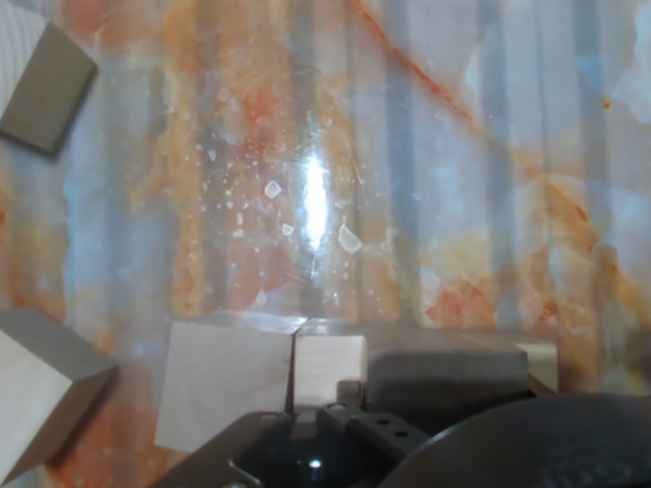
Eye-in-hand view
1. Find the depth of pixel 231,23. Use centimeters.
Its depth is about 29.7 cm.
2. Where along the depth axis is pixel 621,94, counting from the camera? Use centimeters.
The camera is 29.0 cm from pixel 621,94.
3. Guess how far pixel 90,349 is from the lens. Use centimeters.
I'd say 28.4 cm.
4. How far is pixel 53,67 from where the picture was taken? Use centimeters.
Roughly 26.6 cm.
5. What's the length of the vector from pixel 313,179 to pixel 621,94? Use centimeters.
Looks like 15.1 cm.
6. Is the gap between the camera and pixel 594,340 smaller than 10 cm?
nope
